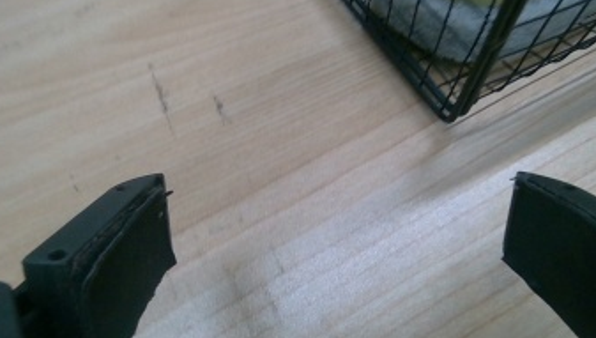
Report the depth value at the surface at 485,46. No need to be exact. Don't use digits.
four inches
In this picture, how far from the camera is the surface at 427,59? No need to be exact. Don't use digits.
six inches
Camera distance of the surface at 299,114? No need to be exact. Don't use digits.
six inches
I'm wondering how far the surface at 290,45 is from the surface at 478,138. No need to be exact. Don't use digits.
three inches
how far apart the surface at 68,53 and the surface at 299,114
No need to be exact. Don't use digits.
five inches
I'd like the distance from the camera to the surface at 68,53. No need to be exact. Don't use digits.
seven inches
